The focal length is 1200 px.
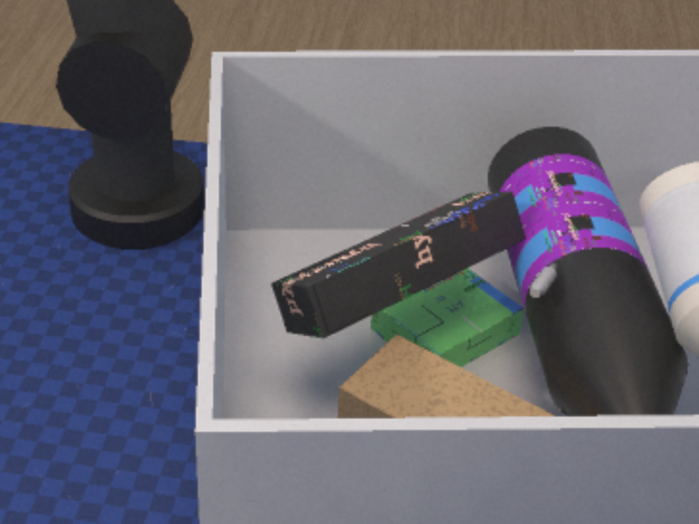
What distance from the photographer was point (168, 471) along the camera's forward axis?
2.650 ft

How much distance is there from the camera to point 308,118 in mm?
952

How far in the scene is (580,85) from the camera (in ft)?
3.124

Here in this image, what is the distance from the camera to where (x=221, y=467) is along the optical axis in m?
0.624

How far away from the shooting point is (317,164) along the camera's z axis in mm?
981

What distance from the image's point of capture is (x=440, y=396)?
77.9cm

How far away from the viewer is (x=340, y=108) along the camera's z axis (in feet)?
3.114
